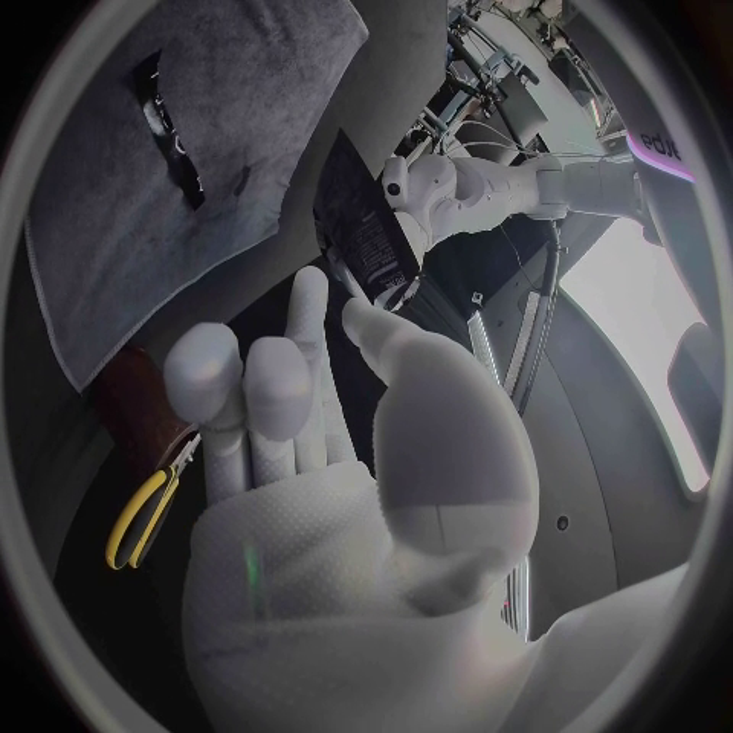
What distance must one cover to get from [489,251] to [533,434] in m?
1.849

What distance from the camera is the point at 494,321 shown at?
206.7 cm

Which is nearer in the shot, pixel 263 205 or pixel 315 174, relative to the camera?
pixel 263 205

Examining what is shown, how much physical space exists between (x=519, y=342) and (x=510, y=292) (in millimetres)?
2026

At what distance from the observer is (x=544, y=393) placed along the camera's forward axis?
1186 millimetres

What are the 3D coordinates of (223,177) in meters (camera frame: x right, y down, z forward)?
(-0.139, -0.152, 0.145)

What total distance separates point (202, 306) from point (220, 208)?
13.7 cm

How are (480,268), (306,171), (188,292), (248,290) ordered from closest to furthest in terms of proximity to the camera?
(188,292) → (306,171) → (248,290) → (480,268)

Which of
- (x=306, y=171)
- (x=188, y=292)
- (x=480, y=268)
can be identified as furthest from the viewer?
(x=480, y=268)

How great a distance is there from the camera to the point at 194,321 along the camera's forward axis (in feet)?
0.832

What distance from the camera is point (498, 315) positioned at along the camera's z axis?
6.746ft

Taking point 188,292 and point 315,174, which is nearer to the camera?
point 188,292

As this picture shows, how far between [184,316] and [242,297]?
5.43 inches

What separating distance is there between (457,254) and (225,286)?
2.559m

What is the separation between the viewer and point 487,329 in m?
2.106

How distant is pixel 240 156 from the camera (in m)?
0.145

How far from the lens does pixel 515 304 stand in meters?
1.887

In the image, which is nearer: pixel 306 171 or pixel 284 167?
pixel 284 167

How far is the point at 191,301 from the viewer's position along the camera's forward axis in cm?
22.0

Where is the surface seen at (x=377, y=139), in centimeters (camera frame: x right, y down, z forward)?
(3.9, -42.4, 36.8)

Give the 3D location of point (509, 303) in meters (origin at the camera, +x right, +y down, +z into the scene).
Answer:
(1.731, -0.588, 1.988)

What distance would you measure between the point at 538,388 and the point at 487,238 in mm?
1611

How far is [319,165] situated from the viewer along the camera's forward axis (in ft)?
0.937
